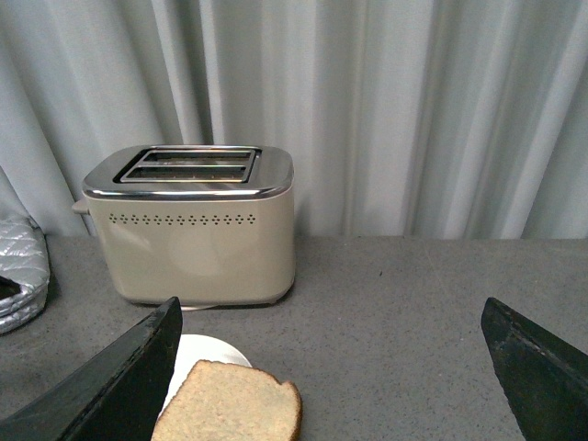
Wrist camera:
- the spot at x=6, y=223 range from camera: 24.3 inches
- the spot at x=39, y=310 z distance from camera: 19.4 inches
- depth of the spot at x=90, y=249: 25.0 inches
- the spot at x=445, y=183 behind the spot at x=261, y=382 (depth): 10.8 inches
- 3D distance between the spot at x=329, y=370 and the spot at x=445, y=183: 15.7 inches
